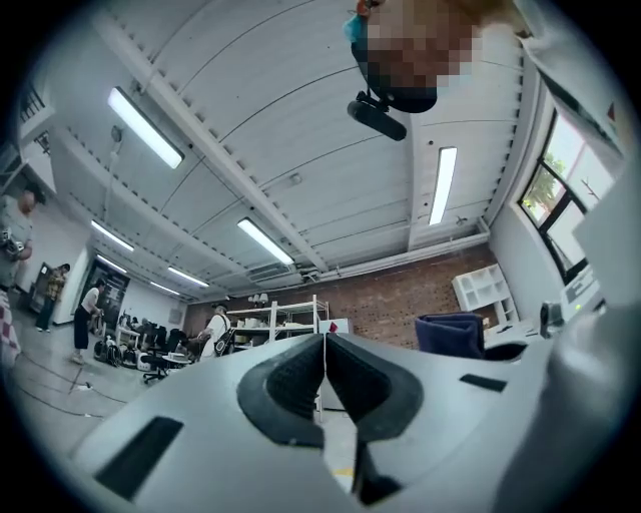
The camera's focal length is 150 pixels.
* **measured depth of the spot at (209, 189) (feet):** 6
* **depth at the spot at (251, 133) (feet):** 4
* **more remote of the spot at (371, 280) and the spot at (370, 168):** spot at (371, 280)
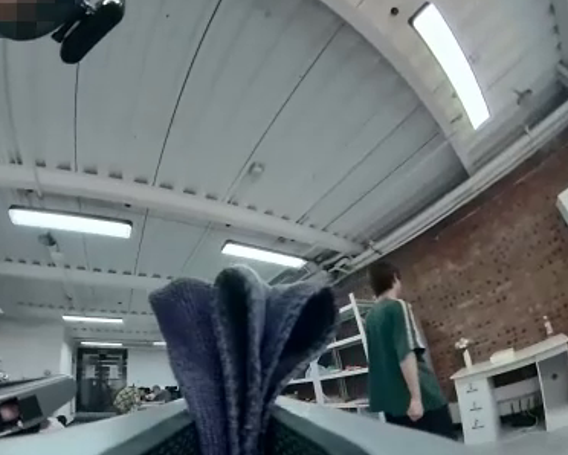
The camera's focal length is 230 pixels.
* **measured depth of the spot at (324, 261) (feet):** 13
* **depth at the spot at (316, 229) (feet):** 11
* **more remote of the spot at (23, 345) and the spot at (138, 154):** spot at (23, 345)
